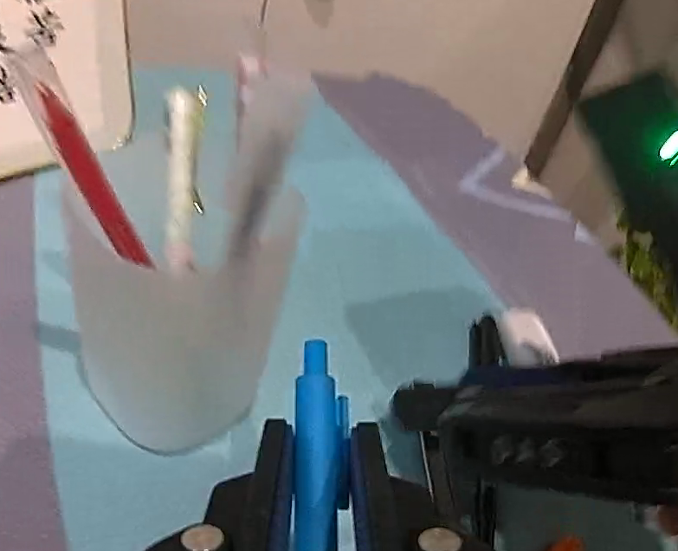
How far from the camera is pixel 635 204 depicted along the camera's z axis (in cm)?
11.1

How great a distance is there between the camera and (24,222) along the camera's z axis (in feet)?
0.855

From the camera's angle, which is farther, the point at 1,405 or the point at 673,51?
the point at 673,51

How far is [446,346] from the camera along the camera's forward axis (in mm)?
272

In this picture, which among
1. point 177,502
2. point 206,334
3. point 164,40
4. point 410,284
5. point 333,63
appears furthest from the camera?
point 333,63

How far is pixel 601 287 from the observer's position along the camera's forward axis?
359 millimetres

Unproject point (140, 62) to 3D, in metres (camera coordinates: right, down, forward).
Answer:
(-0.249, -0.272, 0.603)

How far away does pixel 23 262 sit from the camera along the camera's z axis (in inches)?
9.41

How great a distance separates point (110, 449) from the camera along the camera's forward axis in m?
0.182

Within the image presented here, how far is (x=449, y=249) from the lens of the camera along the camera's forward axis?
340 mm

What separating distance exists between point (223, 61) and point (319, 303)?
1.625 feet

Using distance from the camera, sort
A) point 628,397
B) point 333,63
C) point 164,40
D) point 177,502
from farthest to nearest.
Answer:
point 333,63
point 164,40
point 177,502
point 628,397

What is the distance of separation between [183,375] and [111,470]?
0.057 metres

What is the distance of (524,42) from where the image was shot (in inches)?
30.37

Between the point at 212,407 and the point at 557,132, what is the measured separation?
0.949 metres

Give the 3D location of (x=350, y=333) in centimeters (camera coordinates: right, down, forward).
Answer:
(0.6, 2.8, 26.3)

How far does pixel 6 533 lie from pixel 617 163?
0.219 meters

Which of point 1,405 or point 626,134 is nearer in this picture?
point 626,134

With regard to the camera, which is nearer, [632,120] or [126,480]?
[632,120]

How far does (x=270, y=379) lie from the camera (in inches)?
9.03

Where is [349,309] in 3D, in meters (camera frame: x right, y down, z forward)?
(0.005, 0.018, 0.275)

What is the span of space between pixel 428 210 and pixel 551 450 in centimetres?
27.0

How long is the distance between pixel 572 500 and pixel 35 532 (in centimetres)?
22.6
